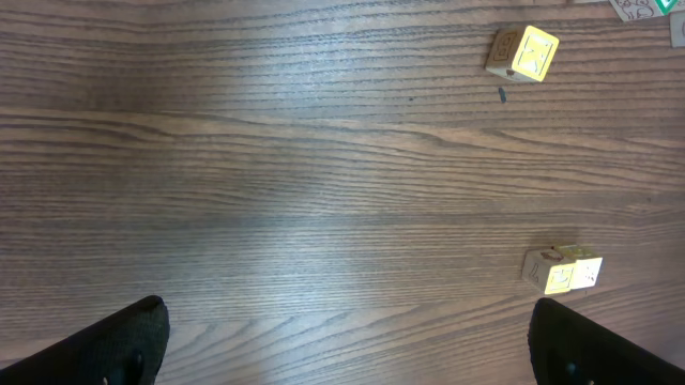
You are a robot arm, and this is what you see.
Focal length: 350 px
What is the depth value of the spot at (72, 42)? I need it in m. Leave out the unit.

0.195

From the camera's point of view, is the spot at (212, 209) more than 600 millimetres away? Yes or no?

No.

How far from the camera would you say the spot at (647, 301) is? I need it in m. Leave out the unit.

0.409

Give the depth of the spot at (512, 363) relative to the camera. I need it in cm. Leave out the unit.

38.3

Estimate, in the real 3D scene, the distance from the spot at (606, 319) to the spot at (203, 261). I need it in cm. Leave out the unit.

44.5

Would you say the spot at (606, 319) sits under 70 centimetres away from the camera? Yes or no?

Yes.

